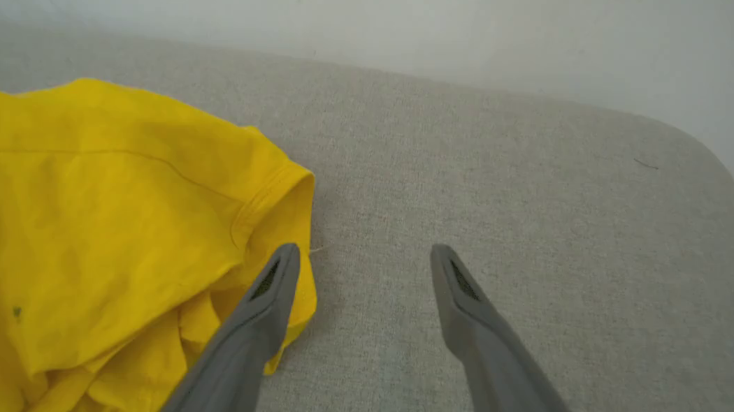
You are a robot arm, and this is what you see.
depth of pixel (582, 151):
287 mm.
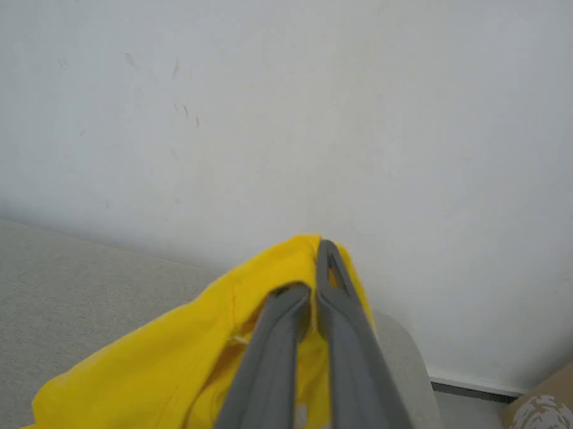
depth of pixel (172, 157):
516 mm.
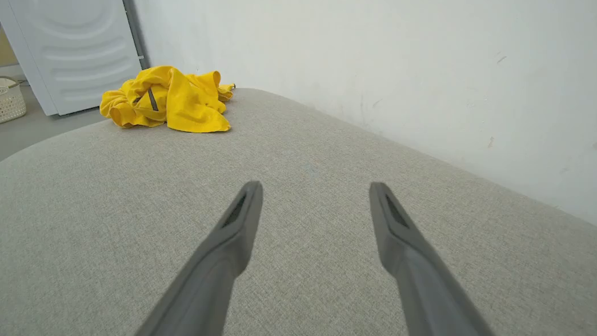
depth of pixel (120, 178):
334 mm.
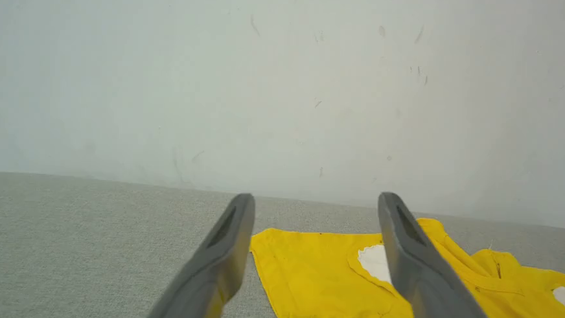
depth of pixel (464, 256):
327 mm.
